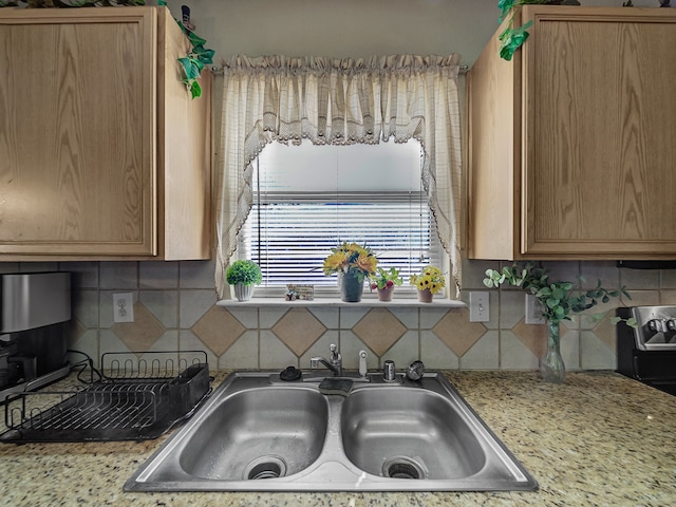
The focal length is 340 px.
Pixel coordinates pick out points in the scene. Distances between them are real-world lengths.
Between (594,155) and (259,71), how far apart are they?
1.25 meters

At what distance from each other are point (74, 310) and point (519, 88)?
73.8 inches

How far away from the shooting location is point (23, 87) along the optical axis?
1063 mm

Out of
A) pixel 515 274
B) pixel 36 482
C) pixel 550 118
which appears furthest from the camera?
pixel 515 274

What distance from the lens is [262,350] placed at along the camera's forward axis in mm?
1436

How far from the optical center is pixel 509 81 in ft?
3.52

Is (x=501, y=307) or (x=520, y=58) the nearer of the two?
(x=520, y=58)

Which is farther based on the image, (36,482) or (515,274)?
(515,274)

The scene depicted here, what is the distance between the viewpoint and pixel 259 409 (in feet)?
4.14

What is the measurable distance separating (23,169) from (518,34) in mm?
1587

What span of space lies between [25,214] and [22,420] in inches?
24.3

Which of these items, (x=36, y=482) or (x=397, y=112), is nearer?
(x=36, y=482)

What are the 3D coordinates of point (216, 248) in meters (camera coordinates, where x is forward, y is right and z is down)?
(1.43, -0.51, -0.02)

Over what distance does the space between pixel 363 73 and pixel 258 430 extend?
4.73 ft

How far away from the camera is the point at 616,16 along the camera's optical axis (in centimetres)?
105

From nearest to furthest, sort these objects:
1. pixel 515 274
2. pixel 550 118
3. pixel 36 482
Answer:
pixel 36 482 < pixel 550 118 < pixel 515 274

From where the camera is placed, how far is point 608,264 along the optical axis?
1412 mm

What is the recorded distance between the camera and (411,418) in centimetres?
124

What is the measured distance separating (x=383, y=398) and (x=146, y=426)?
778 mm

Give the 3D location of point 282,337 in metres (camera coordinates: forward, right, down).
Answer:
(1.43, -0.23, 0.36)

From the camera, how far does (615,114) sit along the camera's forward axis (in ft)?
3.46

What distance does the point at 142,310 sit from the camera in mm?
1437

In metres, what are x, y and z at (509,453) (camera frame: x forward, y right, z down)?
(0.84, 0.42, 0.50)
